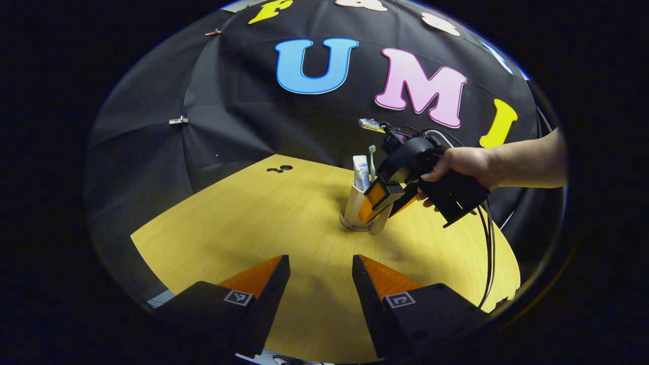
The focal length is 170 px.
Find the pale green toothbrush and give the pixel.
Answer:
[371,166]

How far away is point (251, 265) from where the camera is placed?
0.22 m

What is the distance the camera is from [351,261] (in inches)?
10.31

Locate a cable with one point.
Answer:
(489, 254)

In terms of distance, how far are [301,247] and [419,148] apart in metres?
0.27

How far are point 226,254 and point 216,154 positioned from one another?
608 millimetres

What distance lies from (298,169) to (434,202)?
0.51 meters

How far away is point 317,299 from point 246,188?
0.39 metres

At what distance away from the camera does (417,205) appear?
1.589 feet

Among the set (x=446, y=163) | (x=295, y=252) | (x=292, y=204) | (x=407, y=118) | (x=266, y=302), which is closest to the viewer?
(x=266, y=302)

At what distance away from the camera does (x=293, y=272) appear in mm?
227

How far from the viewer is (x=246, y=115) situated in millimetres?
593

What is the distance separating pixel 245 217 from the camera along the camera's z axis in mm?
334

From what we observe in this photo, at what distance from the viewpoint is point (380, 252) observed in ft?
0.95

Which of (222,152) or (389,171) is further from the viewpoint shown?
(222,152)

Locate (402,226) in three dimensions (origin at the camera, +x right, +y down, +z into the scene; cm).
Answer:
(20.3, 11.4, 37.3)

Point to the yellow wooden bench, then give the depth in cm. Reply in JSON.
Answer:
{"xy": [243, 223], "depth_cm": 31.7}

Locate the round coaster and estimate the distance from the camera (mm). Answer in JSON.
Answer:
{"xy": [350, 225], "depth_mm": 354}

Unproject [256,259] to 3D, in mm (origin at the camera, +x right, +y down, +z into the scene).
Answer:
(-115, 141, 239)

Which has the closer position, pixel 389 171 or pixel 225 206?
pixel 389 171

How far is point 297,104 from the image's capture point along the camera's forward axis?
556mm
